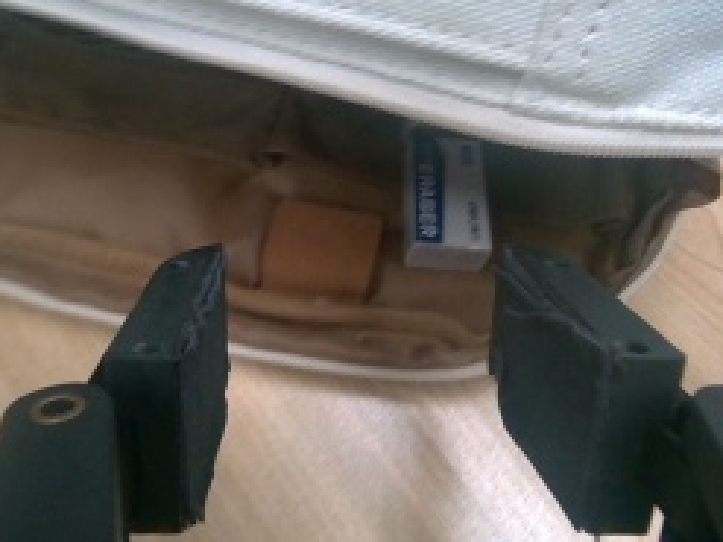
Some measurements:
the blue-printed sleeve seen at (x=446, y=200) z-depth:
160 mm
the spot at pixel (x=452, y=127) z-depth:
108 mm
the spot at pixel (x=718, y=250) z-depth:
171 mm
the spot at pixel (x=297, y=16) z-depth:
103 mm
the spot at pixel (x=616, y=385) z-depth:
75 mm
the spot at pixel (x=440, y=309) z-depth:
159 mm
